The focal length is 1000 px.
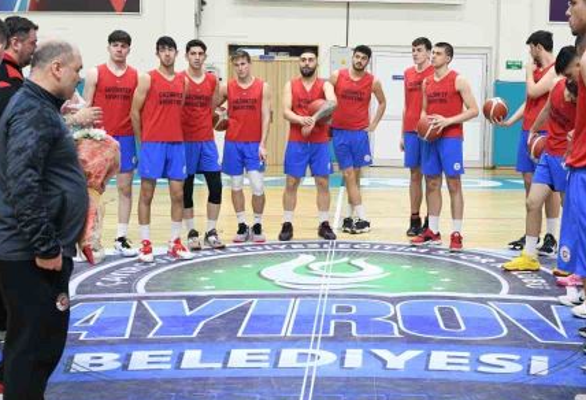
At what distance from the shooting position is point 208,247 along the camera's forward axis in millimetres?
9751

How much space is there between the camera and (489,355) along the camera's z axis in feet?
19.1

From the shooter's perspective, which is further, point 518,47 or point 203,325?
point 518,47

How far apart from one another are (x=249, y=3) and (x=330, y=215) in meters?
7.97

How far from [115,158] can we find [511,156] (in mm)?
13117

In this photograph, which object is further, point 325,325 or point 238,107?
point 238,107

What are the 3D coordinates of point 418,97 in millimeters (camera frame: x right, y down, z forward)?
(1319, -1073, 10564)

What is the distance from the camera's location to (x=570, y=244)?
15.2 feet

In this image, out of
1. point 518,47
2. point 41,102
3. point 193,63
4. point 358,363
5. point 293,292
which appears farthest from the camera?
point 518,47

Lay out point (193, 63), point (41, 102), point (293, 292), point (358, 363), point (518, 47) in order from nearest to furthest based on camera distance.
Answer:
1. point (41, 102)
2. point (358, 363)
3. point (293, 292)
4. point (193, 63)
5. point (518, 47)

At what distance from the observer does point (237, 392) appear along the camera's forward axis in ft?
16.8

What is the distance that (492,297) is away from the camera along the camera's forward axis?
739 centimetres

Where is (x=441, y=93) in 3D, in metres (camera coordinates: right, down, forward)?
(1.47, -1.05, 9.91)

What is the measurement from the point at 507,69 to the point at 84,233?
15.8 meters

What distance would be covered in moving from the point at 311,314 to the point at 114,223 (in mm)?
4983

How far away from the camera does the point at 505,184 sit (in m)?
16.9

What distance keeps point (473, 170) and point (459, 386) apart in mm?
14500

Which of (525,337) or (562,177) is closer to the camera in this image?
(525,337)

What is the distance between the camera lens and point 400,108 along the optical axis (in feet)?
64.7

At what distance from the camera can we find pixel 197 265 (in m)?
8.72

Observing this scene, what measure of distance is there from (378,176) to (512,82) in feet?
10.4

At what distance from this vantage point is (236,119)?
10328mm

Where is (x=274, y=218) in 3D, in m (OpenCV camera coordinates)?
(-0.22, 0.22, 11.98)
